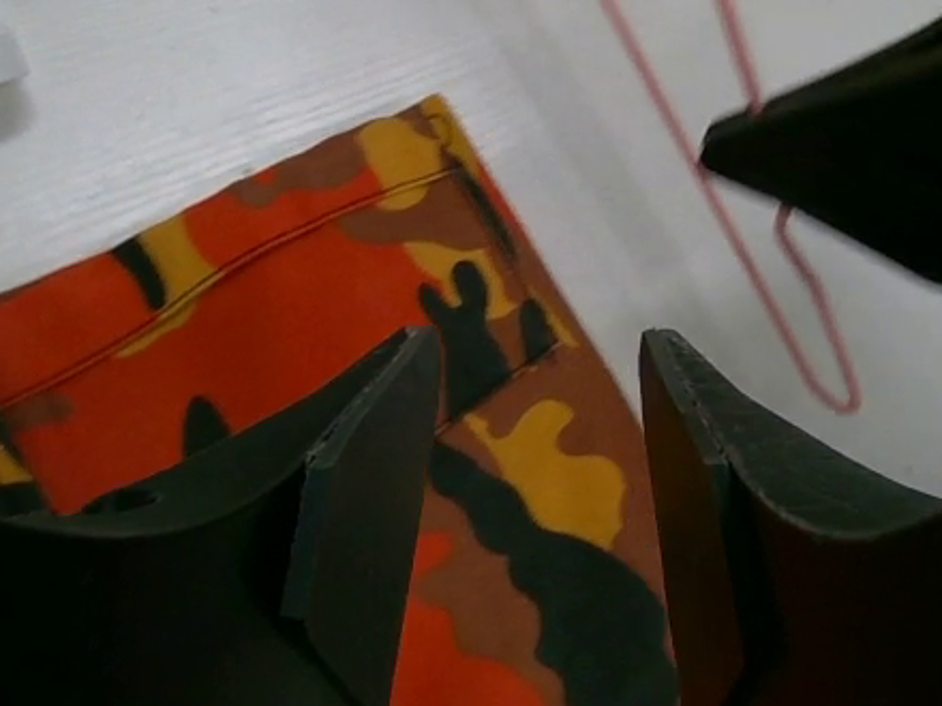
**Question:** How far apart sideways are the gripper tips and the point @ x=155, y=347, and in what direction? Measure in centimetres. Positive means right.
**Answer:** -11.5

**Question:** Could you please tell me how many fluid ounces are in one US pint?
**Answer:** 16 US fluid ounces

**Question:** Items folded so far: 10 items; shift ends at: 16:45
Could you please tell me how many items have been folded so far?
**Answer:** So far, 10 items have been folded.

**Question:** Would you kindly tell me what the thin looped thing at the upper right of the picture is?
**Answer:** A pinkish-red cord or wire

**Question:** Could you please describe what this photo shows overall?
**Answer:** A piece of camouflage-patterned fabric in orange, brown, yellow and black lies on a white surface, seen between two dark gripper fingers. A thin pinkish-red cord or wire forms a narrow loop at the upper right, partly hidden by another dark shape. A small part of a white object shows at the upper left edge.

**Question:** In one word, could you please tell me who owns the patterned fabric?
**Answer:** Unknown

